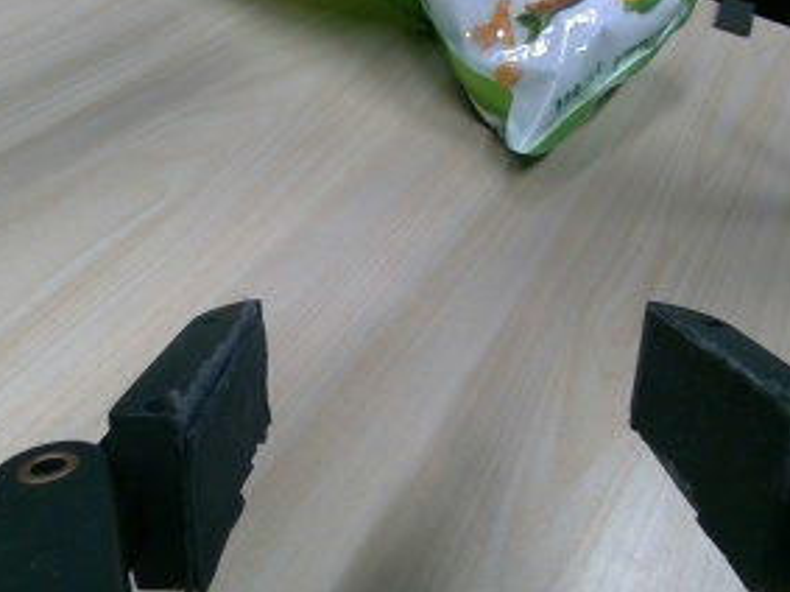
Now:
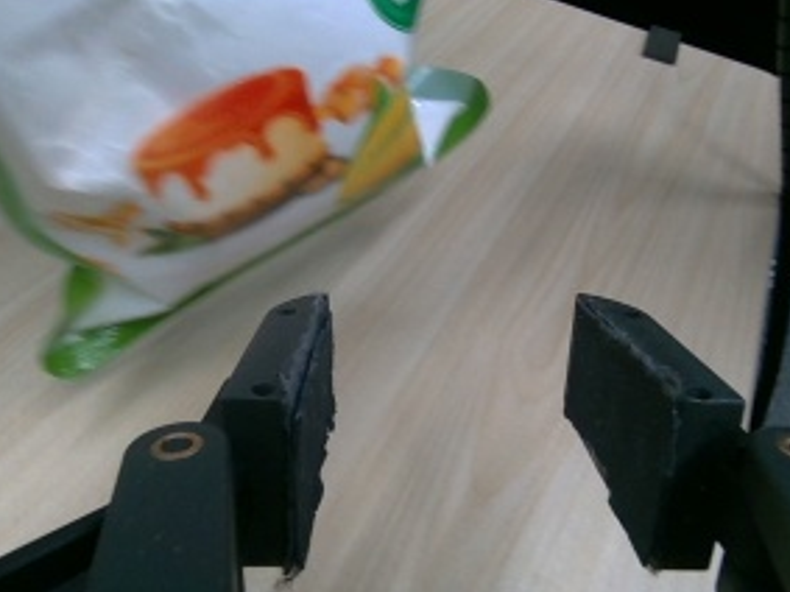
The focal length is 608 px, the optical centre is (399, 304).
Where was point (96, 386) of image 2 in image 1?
hidden
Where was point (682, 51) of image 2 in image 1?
[756, 23]
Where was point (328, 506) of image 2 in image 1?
[408, 476]
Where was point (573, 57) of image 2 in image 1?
hidden
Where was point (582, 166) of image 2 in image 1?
[655, 138]
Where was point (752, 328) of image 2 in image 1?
out of view
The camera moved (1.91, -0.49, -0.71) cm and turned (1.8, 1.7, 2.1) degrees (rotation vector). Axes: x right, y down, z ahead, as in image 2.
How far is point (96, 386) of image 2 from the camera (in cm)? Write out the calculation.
Same point in image 1: hidden, so can't triangulate
Depth ≈ 18.2 cm
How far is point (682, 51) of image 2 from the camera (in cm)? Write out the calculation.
Same point in image 1: (756, 23)
Lens distortion: small
With the camera's turn undone = (756, 23) rotated by (-1.8, -1.7, -2.1) degrees = (718, 38)
Disparity in x = 718 − 682 = 36 px
Pixels from centre = 718 − 399 = 319 px
Depth = (focal length × move right − pixels from centre × move ahead) ÷ disparity = (608 × 1.91 − 319 × (-0.71)) ÷ 36 = (1161.28 − (-226.49)) ÷ 36 = 1387.77 ÷ 36 = 38.5 cm
